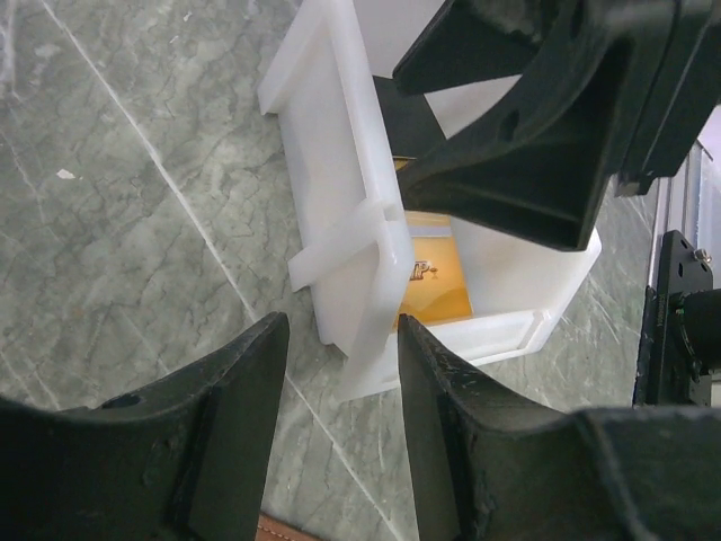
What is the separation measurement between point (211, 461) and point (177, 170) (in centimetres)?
14.6

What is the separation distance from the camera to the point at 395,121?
0.778ft

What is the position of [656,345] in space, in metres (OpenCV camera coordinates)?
(0.233, 0.057, 0.343)

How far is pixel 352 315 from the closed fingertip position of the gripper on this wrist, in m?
0.026

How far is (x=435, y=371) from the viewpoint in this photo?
0.313 ft

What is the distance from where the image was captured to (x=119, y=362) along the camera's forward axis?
15.8 centimetres

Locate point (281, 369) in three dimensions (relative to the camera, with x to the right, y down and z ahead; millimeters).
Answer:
(-26, 32, 146)

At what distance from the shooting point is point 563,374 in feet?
0.928

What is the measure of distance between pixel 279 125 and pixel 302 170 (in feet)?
0.115

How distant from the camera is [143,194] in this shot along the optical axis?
17.9 centimetres

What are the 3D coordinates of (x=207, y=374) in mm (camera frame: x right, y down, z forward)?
(-32, 21, 93)

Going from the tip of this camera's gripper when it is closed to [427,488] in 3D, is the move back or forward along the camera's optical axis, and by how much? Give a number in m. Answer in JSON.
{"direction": "back", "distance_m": 0.057}

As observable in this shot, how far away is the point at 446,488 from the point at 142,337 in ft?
0.437

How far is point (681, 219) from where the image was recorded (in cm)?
44.5

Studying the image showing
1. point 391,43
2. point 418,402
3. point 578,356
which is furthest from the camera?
point 578,356

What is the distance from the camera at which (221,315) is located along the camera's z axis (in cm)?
18.2

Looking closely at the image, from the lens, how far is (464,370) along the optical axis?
9.6 centimetres

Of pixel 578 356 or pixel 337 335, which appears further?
pixel 578 356

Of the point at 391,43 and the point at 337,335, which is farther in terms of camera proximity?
the point at 391,43

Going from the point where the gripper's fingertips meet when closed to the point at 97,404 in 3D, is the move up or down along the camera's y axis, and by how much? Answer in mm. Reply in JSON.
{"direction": "down", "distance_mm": 26}

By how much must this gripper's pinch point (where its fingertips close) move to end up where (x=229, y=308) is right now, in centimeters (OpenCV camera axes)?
(-5.6, -0.4, 3.5)

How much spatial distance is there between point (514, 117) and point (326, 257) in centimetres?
8.5

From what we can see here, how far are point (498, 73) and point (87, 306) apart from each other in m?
0.189

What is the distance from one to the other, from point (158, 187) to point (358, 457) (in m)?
0.144

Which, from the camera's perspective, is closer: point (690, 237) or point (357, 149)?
point (357, 149)

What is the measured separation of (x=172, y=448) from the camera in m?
0.062

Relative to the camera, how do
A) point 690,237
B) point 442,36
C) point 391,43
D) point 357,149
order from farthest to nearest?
point 690,237 → point 391,43 → point 442,36 → point 357,149
